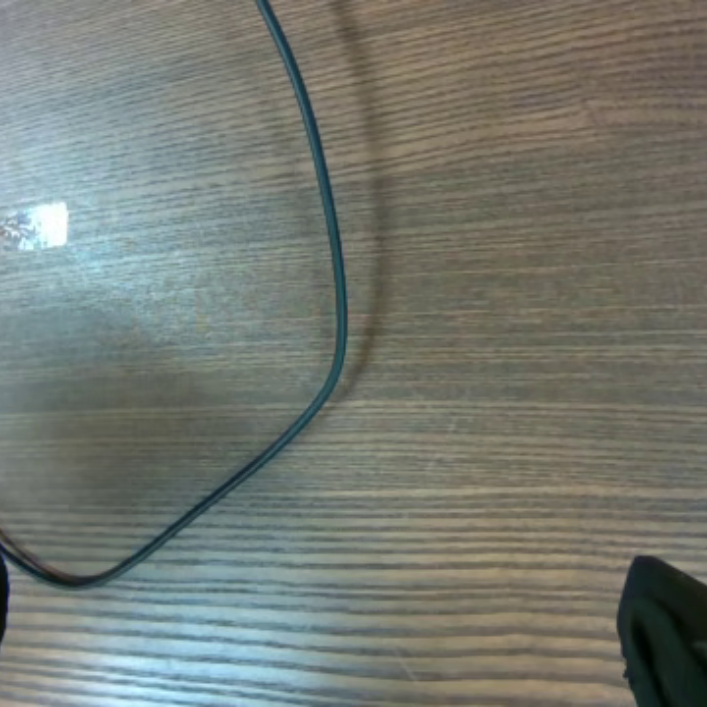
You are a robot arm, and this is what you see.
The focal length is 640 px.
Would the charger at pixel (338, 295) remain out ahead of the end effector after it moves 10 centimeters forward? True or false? true
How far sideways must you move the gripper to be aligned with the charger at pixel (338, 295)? right by 0.8 centimeters
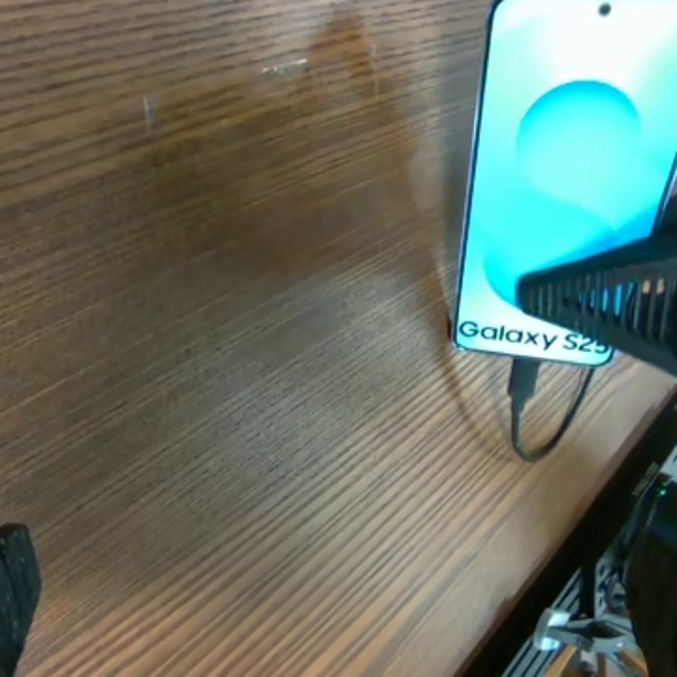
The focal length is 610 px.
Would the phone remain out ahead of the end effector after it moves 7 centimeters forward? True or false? true
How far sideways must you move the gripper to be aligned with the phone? right by 8.8 centimeters
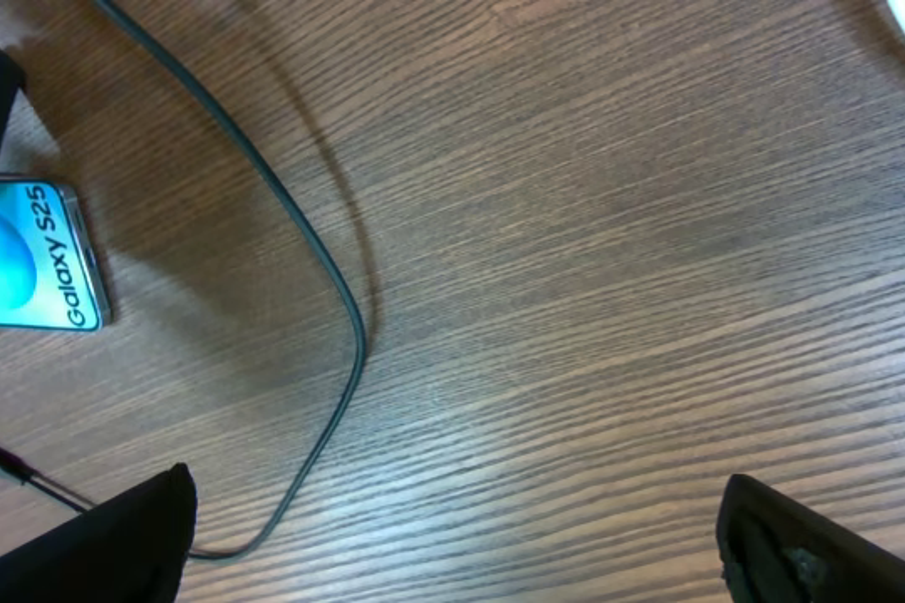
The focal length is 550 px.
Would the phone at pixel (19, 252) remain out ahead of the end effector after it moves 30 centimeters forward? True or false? false
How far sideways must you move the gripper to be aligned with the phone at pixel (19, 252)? left by 19.1 centimeters
